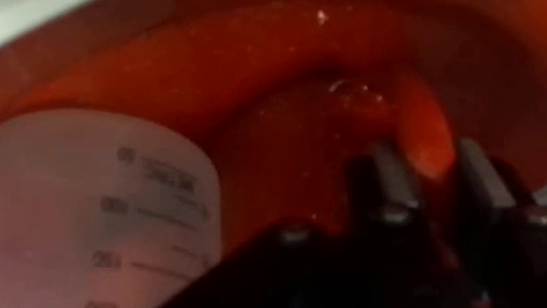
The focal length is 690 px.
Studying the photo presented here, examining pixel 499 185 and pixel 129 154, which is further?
pixel 129 154

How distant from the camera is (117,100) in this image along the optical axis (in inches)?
6.96

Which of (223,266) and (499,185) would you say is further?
(499,185)

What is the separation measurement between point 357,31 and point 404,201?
5.4 centimetres

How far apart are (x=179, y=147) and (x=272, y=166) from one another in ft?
0.084

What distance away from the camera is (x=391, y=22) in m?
0.168

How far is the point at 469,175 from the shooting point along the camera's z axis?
0.150m

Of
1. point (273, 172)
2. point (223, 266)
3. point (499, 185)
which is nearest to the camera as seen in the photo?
point (223, 266)

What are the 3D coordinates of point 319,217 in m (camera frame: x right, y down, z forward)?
(0.012, 0.016, 0.179)

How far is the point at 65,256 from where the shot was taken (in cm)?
15.6

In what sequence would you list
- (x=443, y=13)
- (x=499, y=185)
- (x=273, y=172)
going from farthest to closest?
(x=273, y=172), (x=443, y=13), (x=499, y=185)

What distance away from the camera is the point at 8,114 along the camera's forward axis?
17.1 centimetres

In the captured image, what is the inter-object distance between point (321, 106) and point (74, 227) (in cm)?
7.0

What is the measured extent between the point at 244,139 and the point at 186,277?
1.76 inches

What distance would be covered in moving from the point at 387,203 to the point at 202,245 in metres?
0.057

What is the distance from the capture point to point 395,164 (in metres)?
0.155

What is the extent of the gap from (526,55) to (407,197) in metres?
0.076

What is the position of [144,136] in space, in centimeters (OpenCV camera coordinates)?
(-3.3, -0.5, 17.9)

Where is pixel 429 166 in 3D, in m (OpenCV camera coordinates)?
(0.036, 0.003, 0.156)

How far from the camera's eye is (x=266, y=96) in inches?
7.42

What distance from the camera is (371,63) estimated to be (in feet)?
0.603

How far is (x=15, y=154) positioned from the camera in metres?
0.168

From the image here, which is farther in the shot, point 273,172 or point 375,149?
point 273,172
